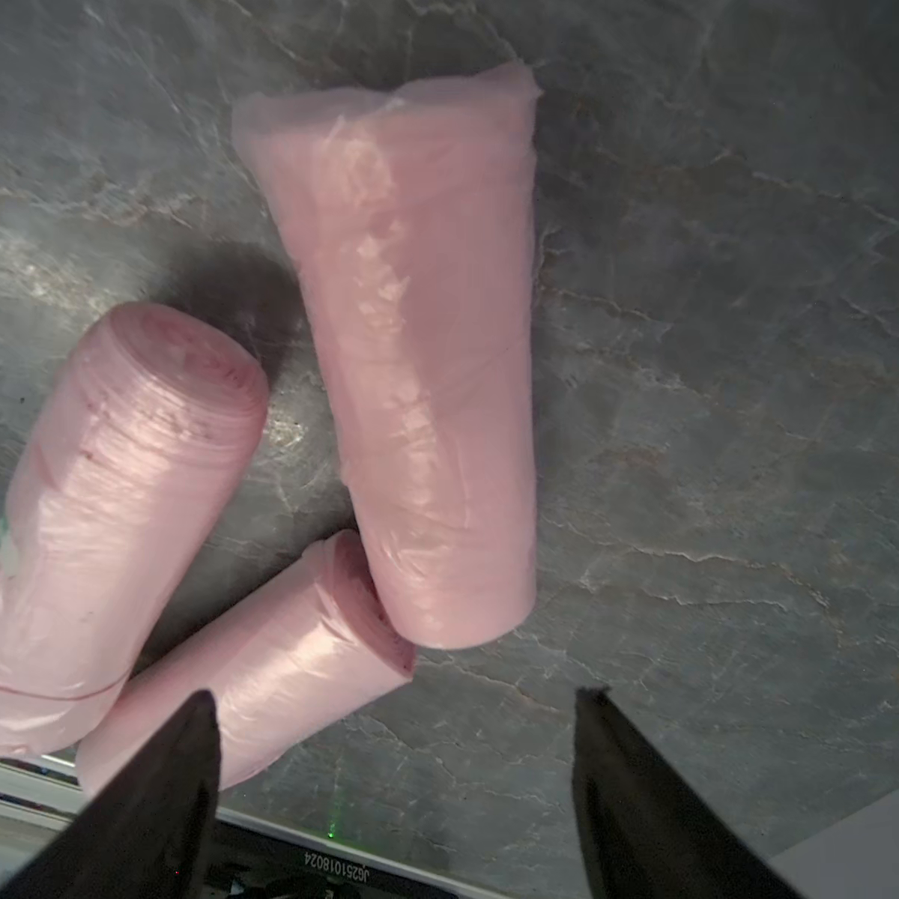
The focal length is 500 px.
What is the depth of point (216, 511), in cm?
13.6
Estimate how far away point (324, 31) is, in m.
0.12
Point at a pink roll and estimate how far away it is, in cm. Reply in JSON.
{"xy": [396, 179], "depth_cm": 8.9}
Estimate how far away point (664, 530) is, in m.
0.19
